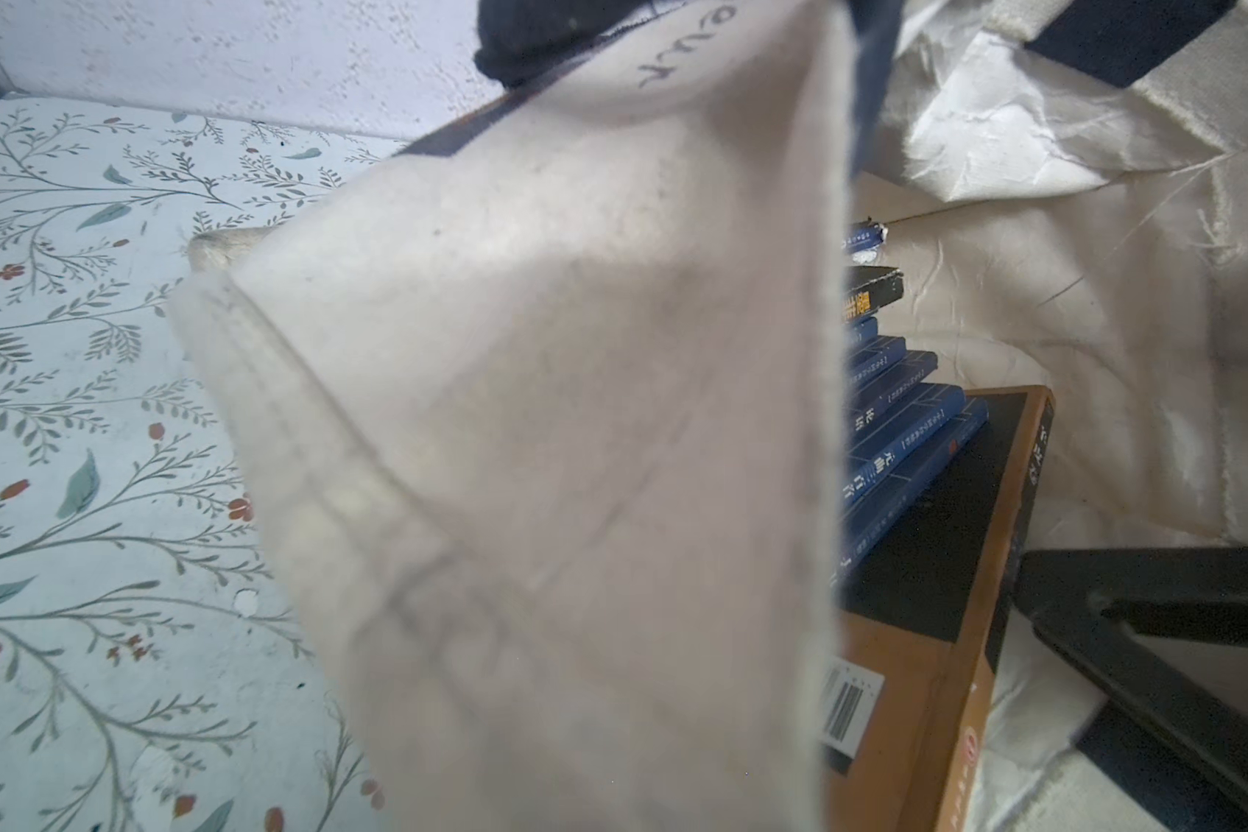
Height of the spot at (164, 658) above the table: 0.0 centimetres
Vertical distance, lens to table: 23.1 centimetres
